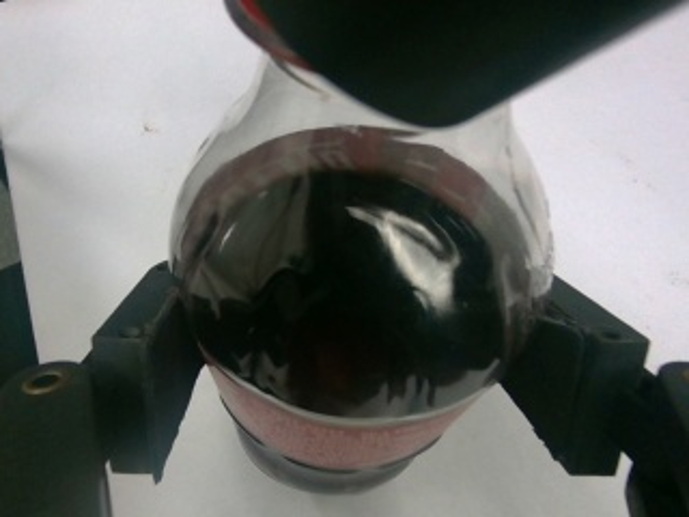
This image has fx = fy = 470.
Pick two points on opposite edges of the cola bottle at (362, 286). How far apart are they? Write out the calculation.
Actual size ~ 6.2 cm
Edges: (173, 234), (526, 331)
Apparent size = sqrt((526 - 173)**2 + (331 - 234)**2) = 366 px
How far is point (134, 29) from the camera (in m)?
0.338
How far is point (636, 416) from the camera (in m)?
0.070
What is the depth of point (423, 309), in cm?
6.8
